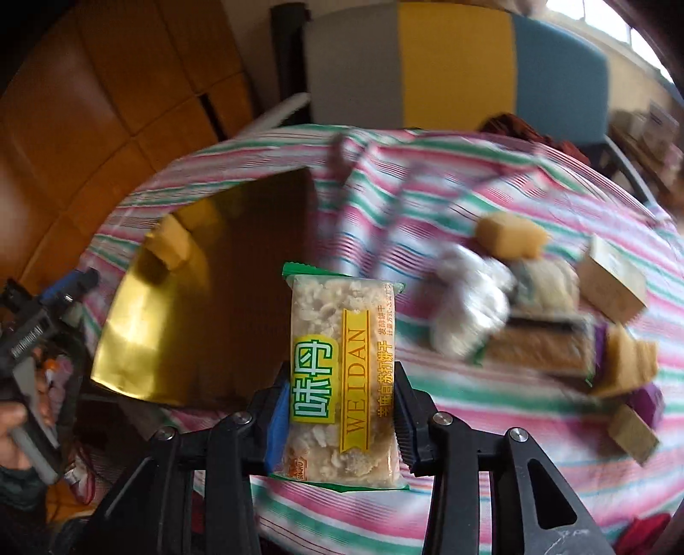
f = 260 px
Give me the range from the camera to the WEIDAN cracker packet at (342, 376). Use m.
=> Roughly 0.103 metres.
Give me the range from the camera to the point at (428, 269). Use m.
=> Roughly 0.260 metres.
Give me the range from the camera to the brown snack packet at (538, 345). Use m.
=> Roughly 0.166 metres.
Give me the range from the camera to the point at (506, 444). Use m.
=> Roughly 0.061 metres.
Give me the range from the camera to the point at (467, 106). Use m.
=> Roughly 0.600 metres.
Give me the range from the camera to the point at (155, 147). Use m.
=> Roughly 0.729 metres.
